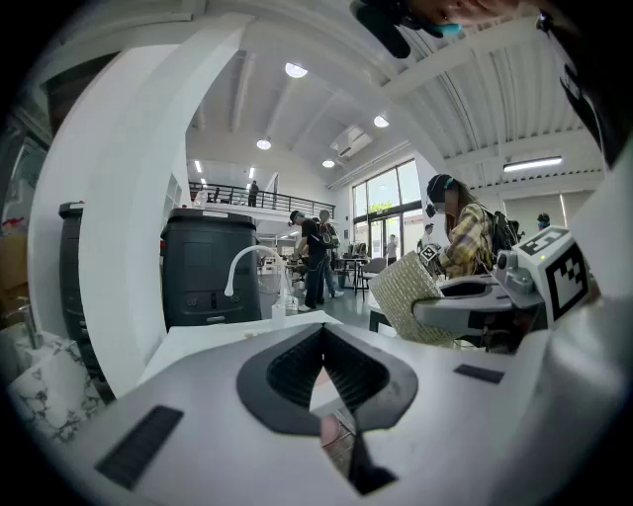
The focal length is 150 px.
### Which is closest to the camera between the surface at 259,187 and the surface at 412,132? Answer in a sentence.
In this photo, of the surface at 259,187 and the surface at 412,132, the one closer to the camera is the surface at 412,132.

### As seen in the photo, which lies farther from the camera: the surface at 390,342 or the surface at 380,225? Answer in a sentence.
Of the surface at 390,342 and the surface at 380,225, the one farther from the camera is the surface at 380,225.

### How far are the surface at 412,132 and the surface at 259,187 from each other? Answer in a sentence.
The vector from the surface at 412,132 to the surface at 259,187 has a length of 6.27 m.

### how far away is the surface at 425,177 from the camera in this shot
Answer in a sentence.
Measured from the camera, the surface at 425,177 is 3.85 m away.

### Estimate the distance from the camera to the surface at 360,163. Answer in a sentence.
The depth at the surface at 360,163 is 5.54 m.

